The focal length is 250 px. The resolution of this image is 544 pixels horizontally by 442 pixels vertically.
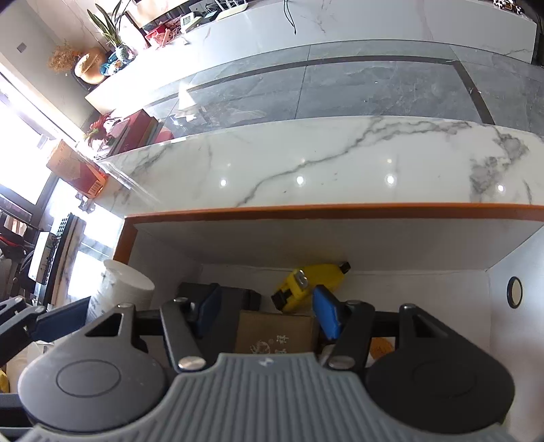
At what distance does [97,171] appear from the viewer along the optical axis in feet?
1.419

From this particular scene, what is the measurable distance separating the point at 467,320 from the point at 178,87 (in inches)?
73.62

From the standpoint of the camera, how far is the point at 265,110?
1015 millimetres

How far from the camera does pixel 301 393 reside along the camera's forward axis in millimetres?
43

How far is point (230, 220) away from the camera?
5.94 inches

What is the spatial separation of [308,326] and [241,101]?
1171mm

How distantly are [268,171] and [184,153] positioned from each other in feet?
0.547

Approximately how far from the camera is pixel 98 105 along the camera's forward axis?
1.832 m

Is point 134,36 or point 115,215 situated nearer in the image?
point 115,215

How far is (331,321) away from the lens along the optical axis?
10.1cm

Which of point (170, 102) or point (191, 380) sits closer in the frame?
point (191, 380)

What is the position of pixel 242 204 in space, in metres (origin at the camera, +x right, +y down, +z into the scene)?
(-0.030, -0.029, 0.294)

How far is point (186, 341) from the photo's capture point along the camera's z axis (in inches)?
2.55

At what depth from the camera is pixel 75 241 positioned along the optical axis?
0.425m

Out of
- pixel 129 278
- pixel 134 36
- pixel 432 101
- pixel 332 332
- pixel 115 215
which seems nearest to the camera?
pixel 332 332

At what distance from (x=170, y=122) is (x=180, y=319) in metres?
1.473

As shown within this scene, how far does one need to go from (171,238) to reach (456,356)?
0.663 ft

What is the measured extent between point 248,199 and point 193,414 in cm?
26.6

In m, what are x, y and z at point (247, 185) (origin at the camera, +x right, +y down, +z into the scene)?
(-0.025, -0.053, 0.304)

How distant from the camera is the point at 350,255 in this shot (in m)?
0.177

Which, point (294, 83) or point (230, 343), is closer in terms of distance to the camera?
point (230, 343)

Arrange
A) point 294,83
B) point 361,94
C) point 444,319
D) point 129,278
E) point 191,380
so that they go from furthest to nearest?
point 294,83 → point 361,94 → point 444,319 → point 129,278 → point 191,380

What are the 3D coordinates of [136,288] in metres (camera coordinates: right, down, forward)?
(-0.065, 0.029, 0.112)
